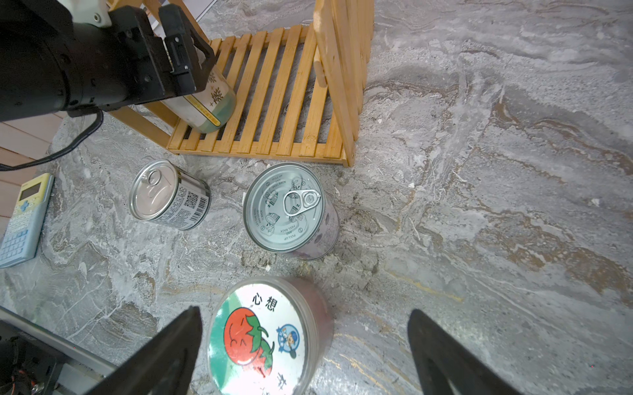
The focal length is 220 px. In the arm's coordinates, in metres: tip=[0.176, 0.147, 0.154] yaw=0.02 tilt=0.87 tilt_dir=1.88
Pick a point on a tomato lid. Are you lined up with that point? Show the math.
Tomato lid: pixel (262, 336)
Where the gripper would land if it went straight down: (350, 300)
Offset right in the image ≈ -0.052 m
Offset up in the image ≈ -0.019 m
Image right, in the arm's axes = (cos(yaw), sin(yaw)) = (cos(0.02), sin(0.02)) = (1.000, 0.020)
Image up, in the arm's axes = (-sin(yaw), cos(yaw)) = (-0.020, 1.000)
Move = offset right × image right + offset up × image up = -0.052 × (1.000, 0.020) + (-0.019) × (-0.020, 1.000) = (-0.052, -0.020) m
Target = tip + move = (0.176, 0.147) + (-0.052, -0.020) = (0.124, 0.127) m
Length of the move = √((-0.052)² + (-0.020)²) = 0.056 m
Lined up (within 0.02 m)? 0.056 ≥ 0.02, so no
